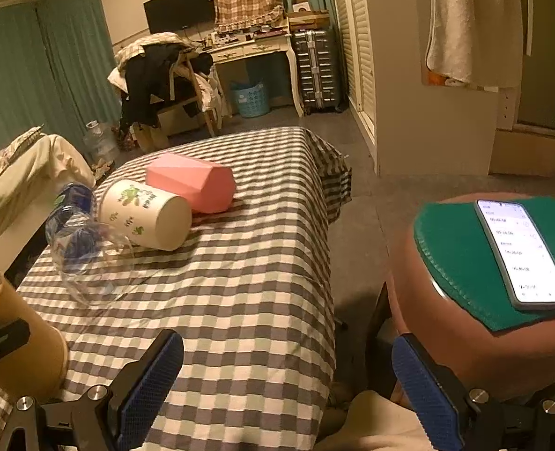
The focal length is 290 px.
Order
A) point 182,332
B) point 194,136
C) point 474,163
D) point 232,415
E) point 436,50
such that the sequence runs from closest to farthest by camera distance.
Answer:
point 232,415 < point 182,332 < point 436,50 < point 474,163 < point 194,136

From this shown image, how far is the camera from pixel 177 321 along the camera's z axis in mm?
188

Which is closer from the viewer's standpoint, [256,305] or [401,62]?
[256,305]

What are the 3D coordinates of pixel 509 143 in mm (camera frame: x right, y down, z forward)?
(1121, -440, 1037)

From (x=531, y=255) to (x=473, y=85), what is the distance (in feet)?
3.51

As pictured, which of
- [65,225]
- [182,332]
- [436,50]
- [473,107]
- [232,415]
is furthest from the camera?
[473,107]

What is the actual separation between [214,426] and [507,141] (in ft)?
5.12

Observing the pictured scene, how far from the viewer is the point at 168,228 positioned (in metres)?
0.24

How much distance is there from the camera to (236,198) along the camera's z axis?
0.31m

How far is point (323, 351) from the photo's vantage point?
18.0 cm

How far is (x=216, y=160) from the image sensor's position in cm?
42.1

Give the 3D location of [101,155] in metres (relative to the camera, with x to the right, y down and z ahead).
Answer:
(-1.667, -0.704, 2.325)

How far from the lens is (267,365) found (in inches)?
5.88

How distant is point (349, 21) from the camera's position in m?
1.46

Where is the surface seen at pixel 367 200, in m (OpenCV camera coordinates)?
(0.368, -0.108, 1.143)

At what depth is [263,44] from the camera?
6.157 ft

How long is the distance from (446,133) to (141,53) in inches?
63.70

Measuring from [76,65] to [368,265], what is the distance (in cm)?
366.8

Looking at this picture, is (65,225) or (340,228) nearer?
(65,225)

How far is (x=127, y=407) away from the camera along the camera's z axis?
0.195 feet

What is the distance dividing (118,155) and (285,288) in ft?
9.40

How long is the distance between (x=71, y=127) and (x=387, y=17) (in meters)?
3.57

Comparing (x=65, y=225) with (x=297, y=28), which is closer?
(x=65, y=225)
